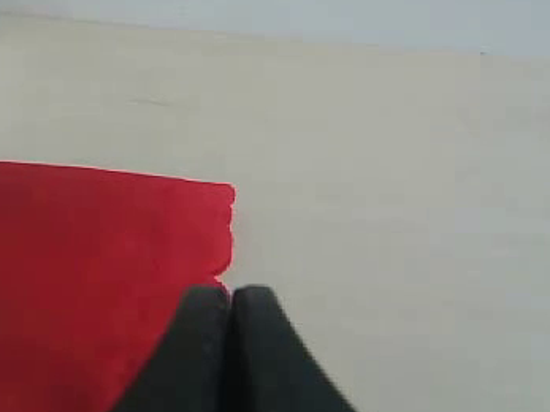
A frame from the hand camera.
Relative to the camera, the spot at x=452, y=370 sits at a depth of 395 mm.
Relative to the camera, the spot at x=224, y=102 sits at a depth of 585 mm.
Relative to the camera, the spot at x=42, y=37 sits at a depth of 643 mm.
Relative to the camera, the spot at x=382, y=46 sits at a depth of 699 mm.
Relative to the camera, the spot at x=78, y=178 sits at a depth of 452 mm.
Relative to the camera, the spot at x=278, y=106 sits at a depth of 587 mm.
